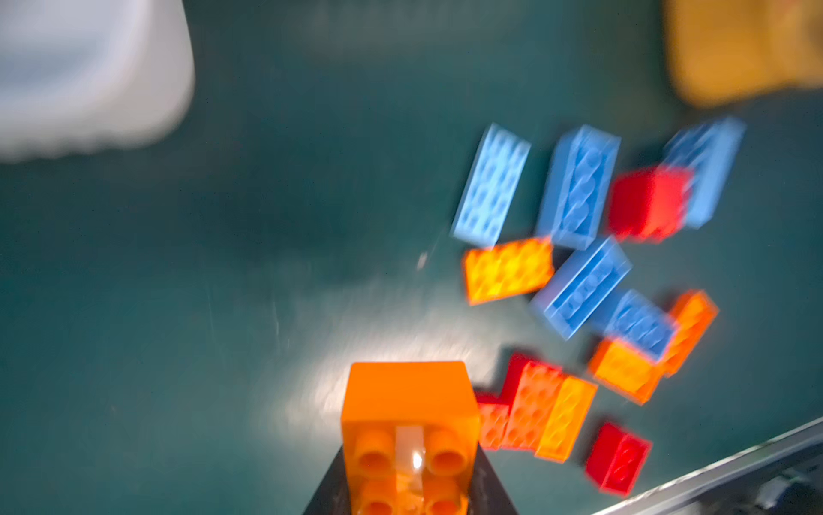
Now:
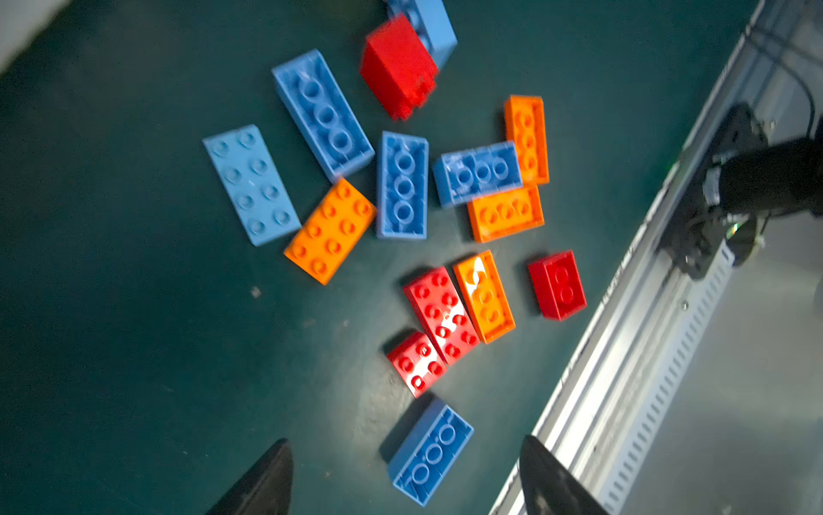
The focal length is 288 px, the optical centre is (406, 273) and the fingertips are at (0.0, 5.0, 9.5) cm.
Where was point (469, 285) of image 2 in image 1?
[560, 397]
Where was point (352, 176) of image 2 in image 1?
[560, 244]
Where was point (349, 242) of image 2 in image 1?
[513, 287]
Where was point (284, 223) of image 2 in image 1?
[487, 235]
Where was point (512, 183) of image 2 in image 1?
[652, 353]
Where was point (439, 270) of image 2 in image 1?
[554, 368]
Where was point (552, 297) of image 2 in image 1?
[609, 466]
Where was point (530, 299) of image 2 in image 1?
[583, 448]
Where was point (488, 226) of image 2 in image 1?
[607, 367]
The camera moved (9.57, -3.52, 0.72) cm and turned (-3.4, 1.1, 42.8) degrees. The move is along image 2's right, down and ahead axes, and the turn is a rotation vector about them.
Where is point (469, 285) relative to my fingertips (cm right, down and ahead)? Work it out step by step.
Same point in image 1: (560, 397)
Lens distortion: small
With the camera's turn undone = (560, 397) rotated by (3.4, -1.1, -42.8) degrees = (588, 246)
Parallax in x = 588 − 469 = 119 px
Pixels from centre = 588 − 406 = 182 px
Depth = (focal length × move right − pixels from centre × move ahead) ÷ parallax = (288 × 9.57 − 182 × 0.72) ÷ 119 = (2756.16 − 131.04) ÷ 119 = 2625.12 ÷ 119 = 22.1 cm
Right of the camera = (x − centre x) × depth ÷ focal length = (469 − 406) × 22.1 ÷ 288 = 4.8 cm
Down from the camera = (y − centre y) × depth ÷ focal length = (285 − 273) × 22.1 ÷ 288 = 0.9 cm
From the fingertips = (right, down, depth) − fingertips = (4.8, 0.9, 22.1) − (0.0, 5.0, 9.5) = (4.8, -4.1, 12.6) cm
Between the fingers? no
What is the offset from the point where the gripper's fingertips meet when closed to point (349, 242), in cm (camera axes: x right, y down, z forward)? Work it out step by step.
Same point in image 1: (513, 287)
Lens distortion: small
With the camera's turn undone = (513, 287) rotated by (3.4, -1.1, -42.8) degrees = (483, 197)
Parallax in x = 483 − 349 = 134 px
Pixels from centre = 483 − 406 = 77 px
Depth = (focal length × move right − pixels from centre × move ahead) ÷ parallax = (288 × 9.57 − 77 × 0.72) ÷ 134 = (2756.16 − 55.44) ÷ 134 = 2700.72 ÷ 134 = 20.2 cm
Right of the camera ≈ -4.0 cm
Down from the camera ≈ -2.0 cm
From the fingertips = (right, down, depth) − fingertips = (-4.0, -2.0, 20.2) − (0.0, 5.0, 9.5) = (-4.0, -7.0, 10.7) cm
Between the fingers? no
